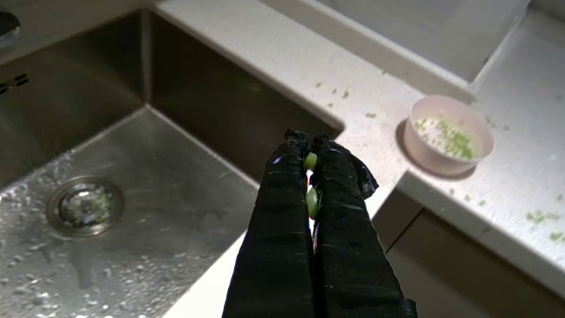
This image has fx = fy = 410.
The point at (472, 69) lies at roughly 64 centimetres from the camera.
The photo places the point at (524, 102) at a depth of 73 centimetres.
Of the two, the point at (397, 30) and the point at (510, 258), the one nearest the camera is the point at (510, 258).
